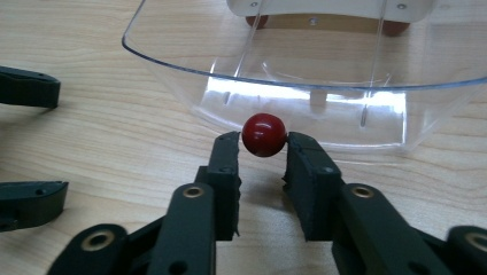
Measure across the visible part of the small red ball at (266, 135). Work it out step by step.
Real span: about 1.6 cm
Endpoints: (242, 135), (286, 135)
Span in the image = 286 - 242 = 44 px
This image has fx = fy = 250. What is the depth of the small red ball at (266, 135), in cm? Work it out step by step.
Distance = focal length * real span / span in the image = 250 * 1.6 / 44 = 9.1 cm
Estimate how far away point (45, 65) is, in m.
0.22
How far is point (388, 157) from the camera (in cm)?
11.5
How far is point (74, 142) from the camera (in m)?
0.16
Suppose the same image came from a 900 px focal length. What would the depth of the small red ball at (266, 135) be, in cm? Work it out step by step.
Distance = focal length * real span / span in the image = 900 * 1.6 / 44 = 32.7 cm
